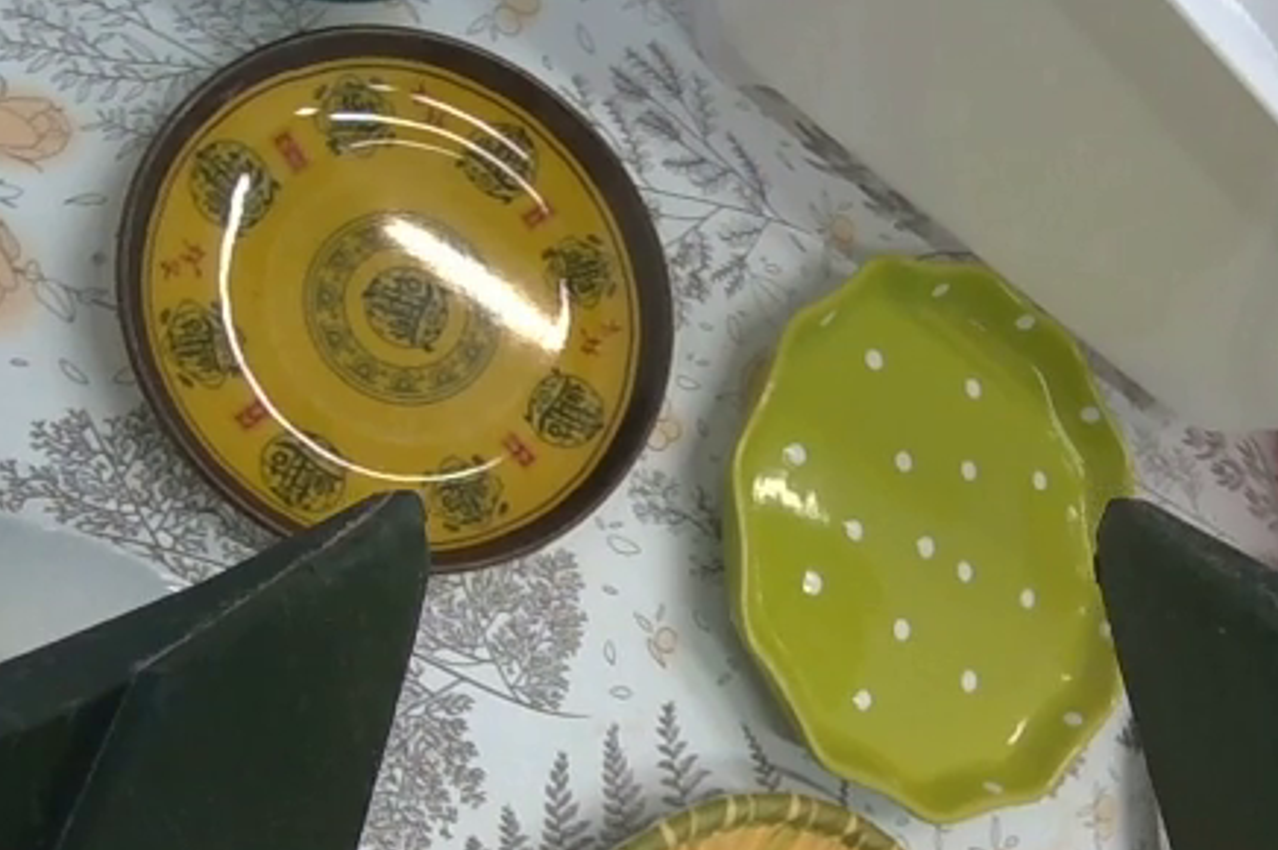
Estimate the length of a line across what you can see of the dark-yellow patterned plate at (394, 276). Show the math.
True span ≈ 14.9 cm
Edges: (124, 225), (668, 358)
Span in pixels = √((668 - 124)² + (358 - 225)²) = 560 px
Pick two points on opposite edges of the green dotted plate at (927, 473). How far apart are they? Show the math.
True span ≈ 18.9 cm
Edges: (909, 808), (947, 265)
Span in pixels = √((947 - 909)² + (808 - 265)²) = 544 px
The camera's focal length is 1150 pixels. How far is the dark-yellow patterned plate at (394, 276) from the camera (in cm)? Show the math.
Depth = focal length × true span / span in pixels = 1150 × 14.9 / 560 = 30.6 cm
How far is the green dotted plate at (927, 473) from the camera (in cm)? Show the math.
Depth = focal length × true span / span in pixels = 1150 × 18.9 / 544 = 40.0 cm
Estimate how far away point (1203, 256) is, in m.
0.370
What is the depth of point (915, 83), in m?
0.349
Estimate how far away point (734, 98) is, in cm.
40.7
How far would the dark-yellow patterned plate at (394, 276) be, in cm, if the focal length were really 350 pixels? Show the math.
Depth = focal length × true span / span in pixels = 350 × 14.9 / 560 = 9.3 cm
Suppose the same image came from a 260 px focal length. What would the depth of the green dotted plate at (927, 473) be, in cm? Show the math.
Depth = focal length × true span / span in pixels = 260 × 18.9 / 544 = 9.0 cm
